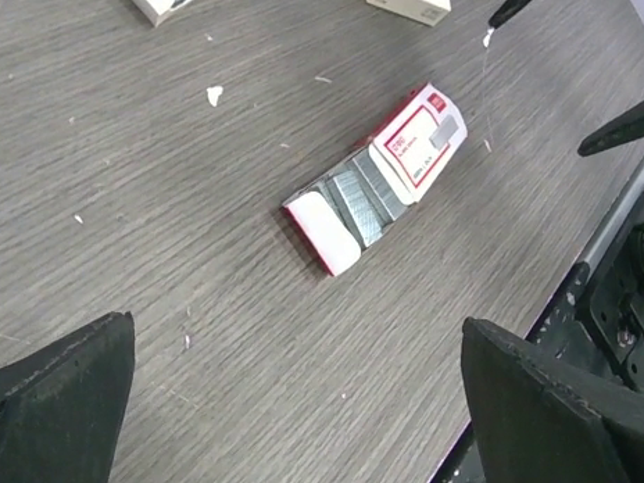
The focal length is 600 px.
### distance from camera to the spot at pixel (70, 157)?
(A) 337 mm
(B) 125 mm
(C) 206 mm
C

### Need to know the nearer one: the spot at pixel (343, 233) or the spot at pixel (18, 145).
(A) the spot at pixel (18, 145)
(B) the spot at pixel (343, 233)
A

### Determine the additional camera distance of the spot at pixel (310, 29) over the spot at pixel (117, 181).
(A) 60 mm
(B) 86 mm
(C) 42 mm
B

